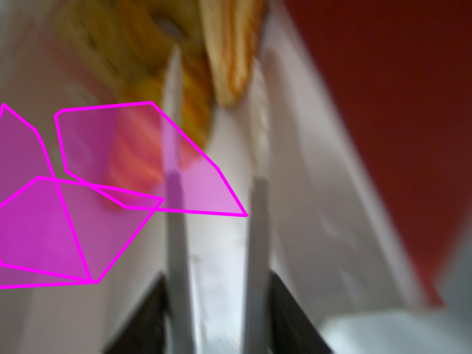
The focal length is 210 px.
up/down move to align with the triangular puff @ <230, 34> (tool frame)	0.099 m up
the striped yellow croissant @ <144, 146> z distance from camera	0.184 m
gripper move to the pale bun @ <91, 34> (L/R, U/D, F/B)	0.120 m to the left, 0.103 m up, 0.171 m forward
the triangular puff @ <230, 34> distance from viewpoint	0.154 m
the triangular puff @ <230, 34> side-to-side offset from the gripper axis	0.012 m to the right
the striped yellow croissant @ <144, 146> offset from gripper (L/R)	0.062 m to the left
